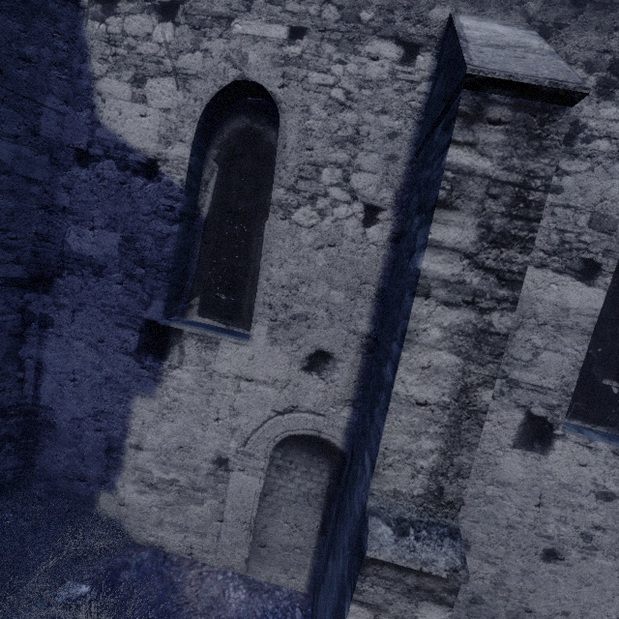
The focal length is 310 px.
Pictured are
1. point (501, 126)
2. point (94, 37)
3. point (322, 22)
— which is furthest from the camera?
point (94, 37)

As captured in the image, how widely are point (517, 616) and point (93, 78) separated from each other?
7397 mm

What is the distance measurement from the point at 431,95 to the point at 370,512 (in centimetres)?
340

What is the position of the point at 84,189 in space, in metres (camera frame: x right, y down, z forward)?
(-2.45, -1.31, 3.37)

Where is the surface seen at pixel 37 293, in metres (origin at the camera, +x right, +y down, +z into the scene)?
(-3.12, -0.18, 3.55)

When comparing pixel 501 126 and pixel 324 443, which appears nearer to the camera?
pixel 501 126

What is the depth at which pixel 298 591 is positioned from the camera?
367 cm

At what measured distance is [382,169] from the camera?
3.05 m

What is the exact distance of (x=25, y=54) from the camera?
3.00 metres

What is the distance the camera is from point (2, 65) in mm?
2918

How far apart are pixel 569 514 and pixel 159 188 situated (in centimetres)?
552

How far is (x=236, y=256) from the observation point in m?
3.63

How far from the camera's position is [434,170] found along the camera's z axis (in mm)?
2148

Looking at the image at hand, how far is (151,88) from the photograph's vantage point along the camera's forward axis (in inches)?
125

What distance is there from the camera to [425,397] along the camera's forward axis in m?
2.02

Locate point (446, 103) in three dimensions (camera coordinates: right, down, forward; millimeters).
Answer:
(926, -1397, 2094)

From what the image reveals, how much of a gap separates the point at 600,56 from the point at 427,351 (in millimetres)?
3215

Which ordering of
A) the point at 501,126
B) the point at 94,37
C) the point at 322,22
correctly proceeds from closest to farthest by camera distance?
1. the point at 501,126
2. the point at 322,22
3. the point at 94,37

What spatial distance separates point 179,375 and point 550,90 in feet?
12.7

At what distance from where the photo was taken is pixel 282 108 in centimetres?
308

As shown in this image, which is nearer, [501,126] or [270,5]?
[501,126]

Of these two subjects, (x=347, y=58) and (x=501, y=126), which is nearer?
(x=501, y=126)

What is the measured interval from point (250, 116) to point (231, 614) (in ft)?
17.7
